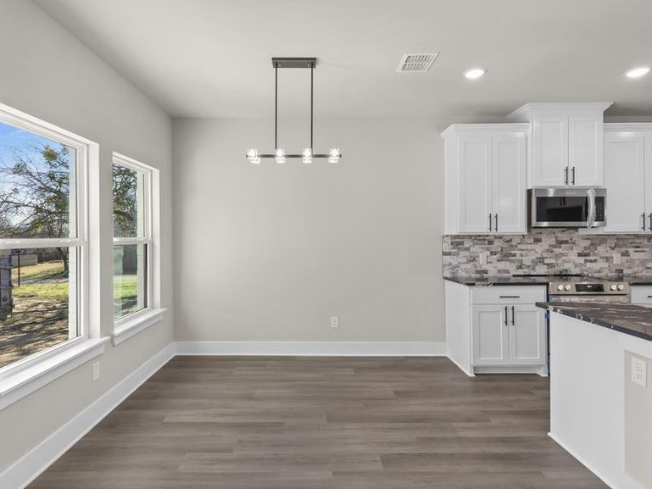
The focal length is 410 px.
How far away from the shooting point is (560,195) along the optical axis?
428 cm

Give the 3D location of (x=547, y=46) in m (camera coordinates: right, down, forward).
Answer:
(1.55, -1.39, 2.94)

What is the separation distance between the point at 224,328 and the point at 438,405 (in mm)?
2494

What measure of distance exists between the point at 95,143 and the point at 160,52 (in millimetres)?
814

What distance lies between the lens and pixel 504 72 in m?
3.41

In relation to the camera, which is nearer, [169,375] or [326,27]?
[326,27]

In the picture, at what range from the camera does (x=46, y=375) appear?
233 centimetres

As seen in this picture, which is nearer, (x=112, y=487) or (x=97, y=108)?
(x=112, y=487)

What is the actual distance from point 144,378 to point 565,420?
11.2 feet

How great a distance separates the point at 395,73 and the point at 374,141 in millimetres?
1362

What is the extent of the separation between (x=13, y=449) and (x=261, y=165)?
335 cm

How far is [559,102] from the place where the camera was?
13.7ft

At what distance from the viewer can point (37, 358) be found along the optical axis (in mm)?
2471

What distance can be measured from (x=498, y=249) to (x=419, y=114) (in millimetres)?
1755

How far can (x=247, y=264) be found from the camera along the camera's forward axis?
15.4 ft

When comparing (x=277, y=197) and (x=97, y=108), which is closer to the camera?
(x=97, y=108)

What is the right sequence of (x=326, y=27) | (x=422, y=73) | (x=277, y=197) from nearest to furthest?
1. (x=326, y=27)
2. (x=422, y=73)
3. (x=277, y=197)

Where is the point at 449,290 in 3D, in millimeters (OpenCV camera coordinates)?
(1366, 507, 4617)

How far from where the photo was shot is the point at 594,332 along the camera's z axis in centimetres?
238

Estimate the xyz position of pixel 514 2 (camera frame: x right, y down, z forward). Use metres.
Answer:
(1.07, -1.38, 2.38)

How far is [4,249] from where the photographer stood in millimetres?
2195

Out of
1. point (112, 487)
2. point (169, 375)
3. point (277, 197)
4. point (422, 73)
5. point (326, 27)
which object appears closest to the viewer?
point (112, 487)

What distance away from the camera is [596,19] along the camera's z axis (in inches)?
102
